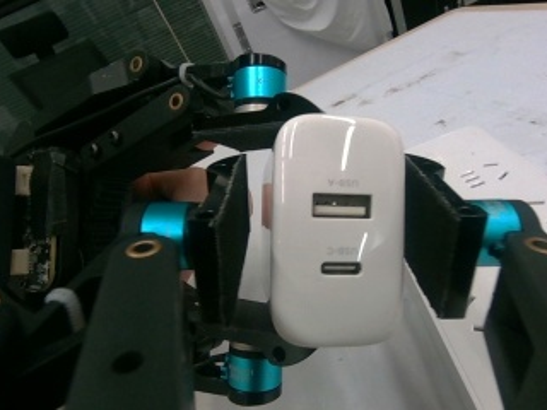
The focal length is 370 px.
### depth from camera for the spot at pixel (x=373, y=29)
1.665 metres

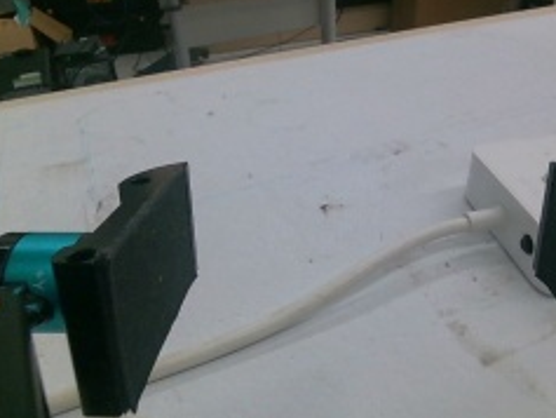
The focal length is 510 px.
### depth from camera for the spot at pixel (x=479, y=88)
0.398 metres

